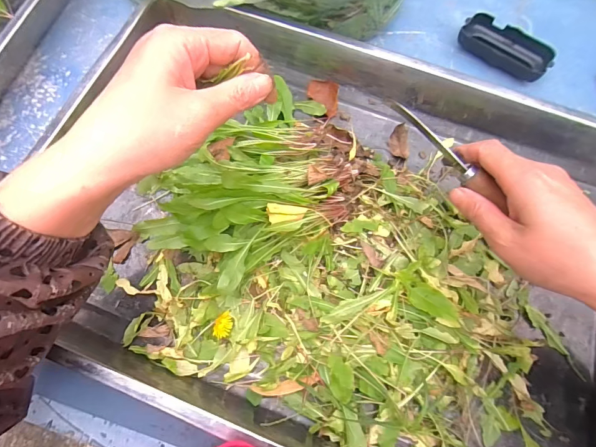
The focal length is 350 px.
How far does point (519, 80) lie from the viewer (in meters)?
0.427

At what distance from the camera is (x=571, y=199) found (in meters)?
0.222

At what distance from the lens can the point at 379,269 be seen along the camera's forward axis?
0.323 metres

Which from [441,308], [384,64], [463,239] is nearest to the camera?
[441,308]

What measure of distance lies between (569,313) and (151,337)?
386 mm

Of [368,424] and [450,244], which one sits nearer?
[368,424]

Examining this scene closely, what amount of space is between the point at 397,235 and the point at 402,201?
0.036 metres

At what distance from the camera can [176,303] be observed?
0.323 m

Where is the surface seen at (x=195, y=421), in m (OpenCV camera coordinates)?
(-0.074, 0.143, 0.254)

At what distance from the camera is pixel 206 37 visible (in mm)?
201

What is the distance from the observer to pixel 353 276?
1.075ft

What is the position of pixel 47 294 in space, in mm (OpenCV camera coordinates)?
(-131, 37, 185)

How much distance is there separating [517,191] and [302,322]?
0.197m

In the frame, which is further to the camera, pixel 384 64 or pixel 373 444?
pixel 384 64

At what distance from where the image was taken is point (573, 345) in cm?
32.2

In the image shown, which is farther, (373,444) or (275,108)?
(275,108)

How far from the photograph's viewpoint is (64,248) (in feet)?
0.670

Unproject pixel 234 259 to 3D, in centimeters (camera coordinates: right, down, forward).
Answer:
(-5.6, 3.1, 30.7)

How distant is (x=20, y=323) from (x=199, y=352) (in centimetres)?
15.1

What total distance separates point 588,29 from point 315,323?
1.741ft

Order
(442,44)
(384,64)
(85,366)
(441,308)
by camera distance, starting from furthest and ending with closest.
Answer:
(442,44) → (384,64) → (441,308) → (85,366)

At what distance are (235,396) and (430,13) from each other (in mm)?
512

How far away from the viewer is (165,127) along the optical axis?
0.605ft
